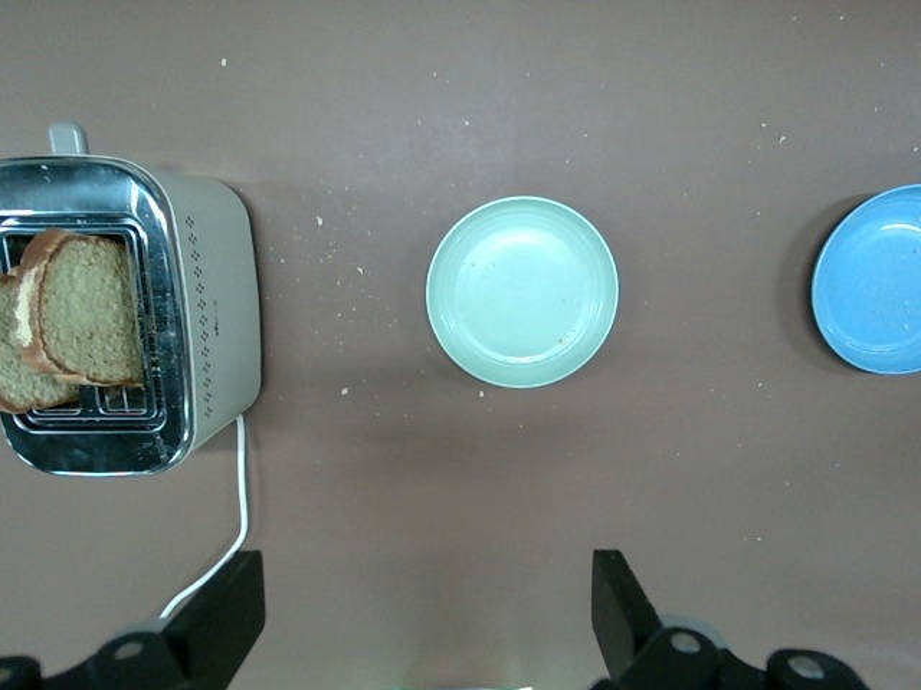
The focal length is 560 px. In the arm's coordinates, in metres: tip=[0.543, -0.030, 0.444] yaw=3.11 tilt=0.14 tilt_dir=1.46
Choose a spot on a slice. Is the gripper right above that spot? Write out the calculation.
Slice: pixel (75, 315)
Going straight down, the gripper lands at: (459, 315)
Error right in the picture ~ -0.262 m
Error up in the picture ~ 0.041 m
Picture right, in the arm's axes = (cos(yaw), sin(yaw)) = (cos(3.11), sin(3.11)) = (-1.000, 0.032)
Picture up, in the arm's axes = (-sin(yaw), cos(yaw)) = (-0.032, -1.000)
Move = error right * picture right + error up * picture up = -0.262 * (-1.000, 0.032) + 0.041 * (-0.032, -1.000) = (0.261, -0.049) m
New position = tip + move = (0.543, -0.030) + (0.261, -0.049) = (0.804, -0.079) m
Length of the move = sqrt(0.261**2 + (-0.049)**2) = 0.266 m
Lined up (within 0.02 m)? 0.266 >= 0.02, so no
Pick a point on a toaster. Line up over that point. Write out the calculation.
Toaster: pixel (180, 226)
Going straight down, the gripper lands at: (459, 315)
Error right in the picture ~ -0.208 m
Error up in the picture ~ 0.099 m
Picture right, in the arm's axes = (cos(yaw), sin(yaw)) = (cos(3.11), sin(3.11)) = (-1.000, 0.032)
Picture up, in the arm's axes = (-sin(yaw), cos(yaw)) = (-0.032, -1.000)
Move = error right * picture right + error up * picture up = -0.208 * (-1.000, 0.032) + 0.099 * (-0.032, -1.000) = (0.205, -0.106) m
New position = tip + move = (0.543, -0.030) + (0.205, -0.106) = (0.748, -0.136) m
Length of the move = sqrt(0.205**2 + (-0.106)**2) = 0.231 m
Lined up before moving (within 0.02 m)? 0.231 >= 0.02, so no
